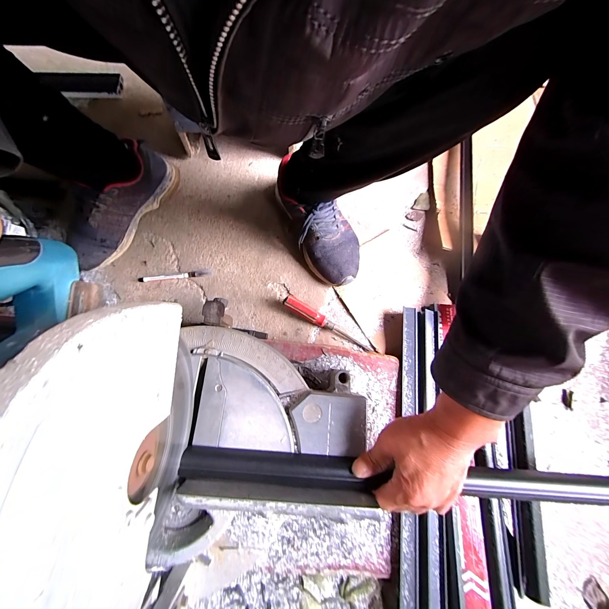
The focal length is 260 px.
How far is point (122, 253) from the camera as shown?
20.87 inches

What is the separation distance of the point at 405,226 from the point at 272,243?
297 mm

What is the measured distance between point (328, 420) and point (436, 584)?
28.2 centimetres

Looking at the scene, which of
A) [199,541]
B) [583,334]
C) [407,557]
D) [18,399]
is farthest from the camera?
[407,557]

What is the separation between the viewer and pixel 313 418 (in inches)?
14.09

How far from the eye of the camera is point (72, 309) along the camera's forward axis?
229 millimetres

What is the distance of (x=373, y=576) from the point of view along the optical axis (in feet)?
1.216

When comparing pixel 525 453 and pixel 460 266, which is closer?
pixel 525 453

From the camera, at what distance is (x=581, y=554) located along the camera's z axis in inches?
15.47

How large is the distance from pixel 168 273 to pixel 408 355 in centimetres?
49.0

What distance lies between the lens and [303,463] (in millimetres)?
339

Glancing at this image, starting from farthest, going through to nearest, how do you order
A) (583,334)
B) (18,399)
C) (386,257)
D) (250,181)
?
(250,181)
(386,257)
(583,334)
(18,399)

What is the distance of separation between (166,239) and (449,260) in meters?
0.595

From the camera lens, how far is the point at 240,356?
39.7 centimetres

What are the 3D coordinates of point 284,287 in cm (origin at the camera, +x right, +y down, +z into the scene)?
(-4.1, -3.4, 52.2)

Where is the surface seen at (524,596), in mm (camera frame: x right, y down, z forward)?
(298, 396, 349)

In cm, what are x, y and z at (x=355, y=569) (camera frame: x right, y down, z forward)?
(7.4, 38.1, 37.1)

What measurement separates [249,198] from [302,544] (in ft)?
2.099

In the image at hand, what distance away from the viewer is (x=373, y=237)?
0.557 meters

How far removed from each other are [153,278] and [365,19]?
533mm

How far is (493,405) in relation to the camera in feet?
0.780

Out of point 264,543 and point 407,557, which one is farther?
point 407,557

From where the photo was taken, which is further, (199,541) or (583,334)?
(199,541)
